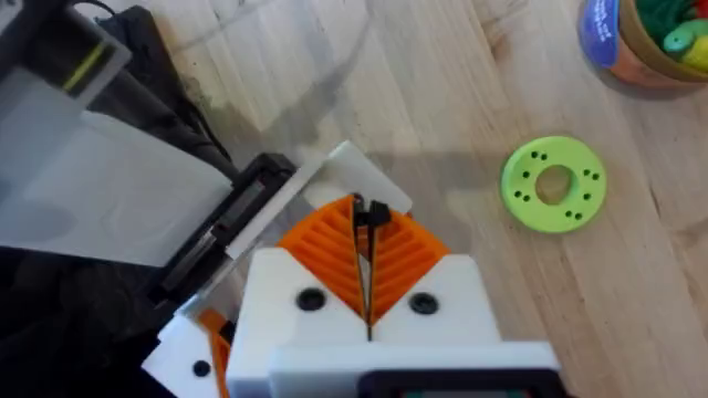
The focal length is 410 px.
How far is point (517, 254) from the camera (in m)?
0.391
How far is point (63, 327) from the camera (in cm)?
126.0
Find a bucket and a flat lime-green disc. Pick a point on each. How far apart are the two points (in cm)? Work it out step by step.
Bucket: at (647, 50), depth ≈ 27.9 cm
Flat lime-green disc: at (553, 181), depth ≈ 38.0 cm
Offset across the image ≈ 9.0 cm
Depth offset = 38.0 - 27.9 = 10.1 cm
Total distance = sqrt(offset across the image^2 + depth offset^2) = sqrt(9.0^2 + 10.1^2) = 13.5 cm
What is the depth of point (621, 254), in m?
0.383
